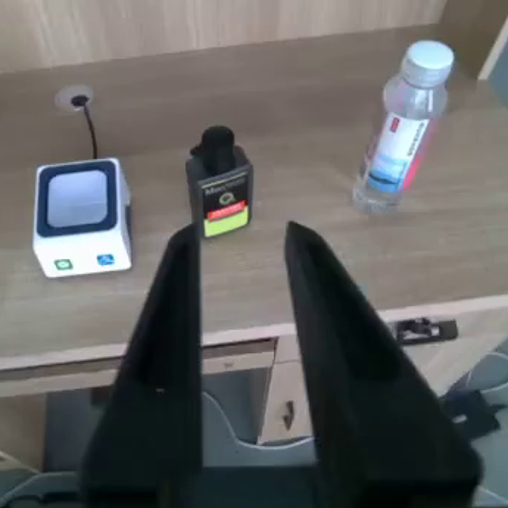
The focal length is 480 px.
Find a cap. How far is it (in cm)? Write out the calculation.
Position in the image: (430, 58)
Opposite edges: (405, 55), (449, 70)
Size in pixels = √((449 − 405)² + (70 − 55)²) = 46 px
Actual size ≈ 3.8 cm
Distance = focal length × actual size ÷ size in pixels = 480 × 3.8 ÷ 46 = 39.7 cm
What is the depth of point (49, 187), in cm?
52.5
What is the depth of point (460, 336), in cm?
62.5
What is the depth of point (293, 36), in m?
0.737
